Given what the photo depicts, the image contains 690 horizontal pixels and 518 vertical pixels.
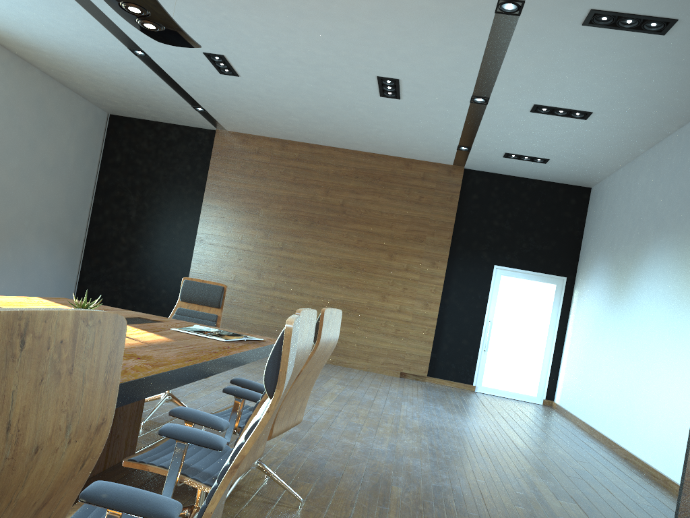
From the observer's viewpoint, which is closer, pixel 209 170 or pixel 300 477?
pixel 300 477

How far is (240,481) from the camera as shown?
357 centimetres

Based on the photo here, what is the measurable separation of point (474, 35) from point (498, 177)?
198 inches

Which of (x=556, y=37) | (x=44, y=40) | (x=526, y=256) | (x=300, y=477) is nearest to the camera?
(x=300, y=477)

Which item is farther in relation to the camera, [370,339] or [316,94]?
[370,339]

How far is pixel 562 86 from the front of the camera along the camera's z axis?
6131 mm

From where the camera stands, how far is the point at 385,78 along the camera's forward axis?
6.77 metres

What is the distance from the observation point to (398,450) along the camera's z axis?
16.6ft

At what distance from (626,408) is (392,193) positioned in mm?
5154

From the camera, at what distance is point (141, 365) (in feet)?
7.56

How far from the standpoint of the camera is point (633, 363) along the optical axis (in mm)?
6794

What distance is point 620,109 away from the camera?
6.45 m

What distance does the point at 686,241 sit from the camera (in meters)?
6.00

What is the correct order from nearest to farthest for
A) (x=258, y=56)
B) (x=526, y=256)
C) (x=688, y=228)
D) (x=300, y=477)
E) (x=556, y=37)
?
(x=300, y=477)
(x=556, y=37)
(x=688, y=228)
(x=258, y=56)
(x=526, y=256)

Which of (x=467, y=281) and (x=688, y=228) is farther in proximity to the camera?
(x=467, y=281)

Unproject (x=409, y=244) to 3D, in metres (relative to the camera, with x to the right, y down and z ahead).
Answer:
(1.10, -0.72, 10.19)

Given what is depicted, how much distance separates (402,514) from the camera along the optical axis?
350cm

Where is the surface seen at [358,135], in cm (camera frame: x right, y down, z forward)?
(21, -237, 941)

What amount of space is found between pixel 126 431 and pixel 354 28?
4173 millimetres

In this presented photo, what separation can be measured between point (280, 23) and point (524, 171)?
5305 millimetres

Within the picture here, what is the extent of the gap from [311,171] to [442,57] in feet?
15.5

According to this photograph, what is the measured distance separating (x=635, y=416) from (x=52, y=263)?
9.09 metres

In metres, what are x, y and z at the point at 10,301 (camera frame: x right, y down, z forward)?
(-2.08, 0.09, 3.72)
